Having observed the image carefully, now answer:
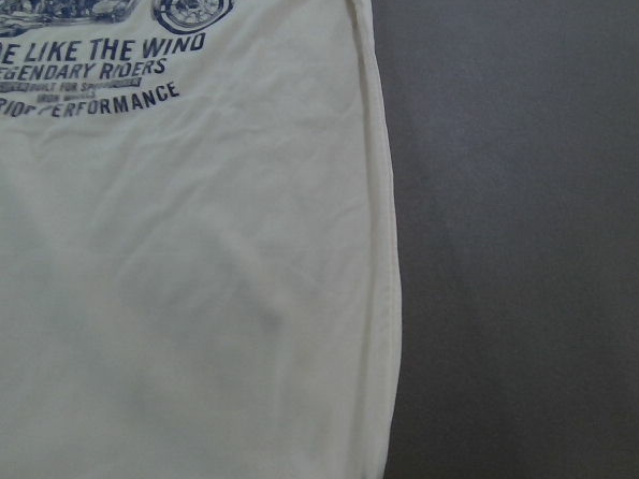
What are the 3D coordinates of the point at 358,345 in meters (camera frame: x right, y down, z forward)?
(0.017, 0.047, 0.217)

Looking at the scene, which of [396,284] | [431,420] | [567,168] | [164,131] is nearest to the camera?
[431,420]

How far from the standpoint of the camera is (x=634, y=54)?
0.922 ft

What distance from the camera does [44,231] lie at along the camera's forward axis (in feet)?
0.814

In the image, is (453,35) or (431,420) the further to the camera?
(453,35)

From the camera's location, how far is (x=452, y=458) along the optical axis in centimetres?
19.7

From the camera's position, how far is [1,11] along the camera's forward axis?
0.326 m

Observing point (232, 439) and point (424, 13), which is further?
point (424, 13)

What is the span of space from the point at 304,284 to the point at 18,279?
13.7 cm

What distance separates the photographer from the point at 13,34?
1.033 feet

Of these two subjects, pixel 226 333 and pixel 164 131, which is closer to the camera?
pixel 226 333

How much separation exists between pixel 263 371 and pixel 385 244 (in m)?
0.080

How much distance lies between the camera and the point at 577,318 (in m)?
0.218

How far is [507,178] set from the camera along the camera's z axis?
25.1 cm

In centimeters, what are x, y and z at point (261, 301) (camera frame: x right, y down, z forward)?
(-2.7, 2.9, 22.9)

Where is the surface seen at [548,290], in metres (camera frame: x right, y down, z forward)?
(0.104, 0.023, 0.225)

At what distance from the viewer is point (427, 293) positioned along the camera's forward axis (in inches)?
8.96

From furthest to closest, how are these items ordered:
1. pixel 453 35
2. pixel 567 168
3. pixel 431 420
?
pixel 453 35 > pixel 567 168 > pixel 431 420

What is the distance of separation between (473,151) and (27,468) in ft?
0.822

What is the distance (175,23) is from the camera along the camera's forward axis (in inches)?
12.31

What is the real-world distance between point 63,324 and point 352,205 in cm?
14.6

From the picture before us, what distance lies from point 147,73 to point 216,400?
193 mm

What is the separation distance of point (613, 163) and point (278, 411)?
0.205 metres
